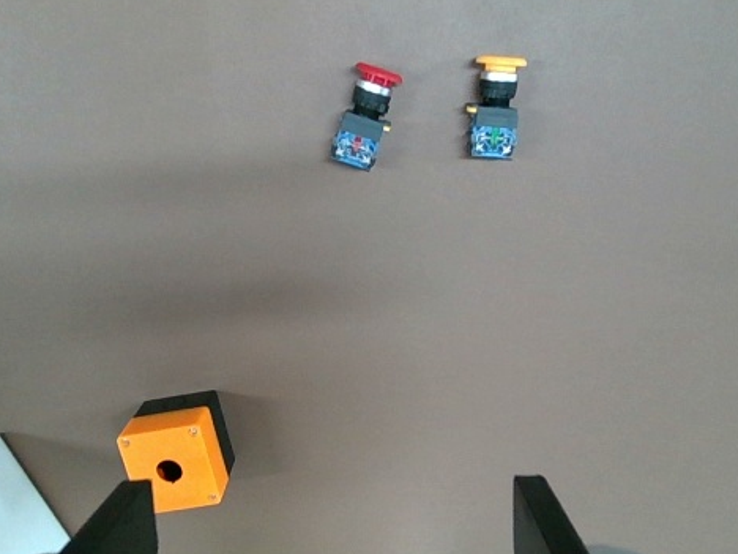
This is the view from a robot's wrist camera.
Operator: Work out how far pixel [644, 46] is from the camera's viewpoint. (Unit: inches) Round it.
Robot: It's 19 inches away.
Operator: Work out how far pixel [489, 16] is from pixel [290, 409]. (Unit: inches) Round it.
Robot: About 15 inches apart.
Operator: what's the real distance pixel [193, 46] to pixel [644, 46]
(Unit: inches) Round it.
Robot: Looks like 14 inches.
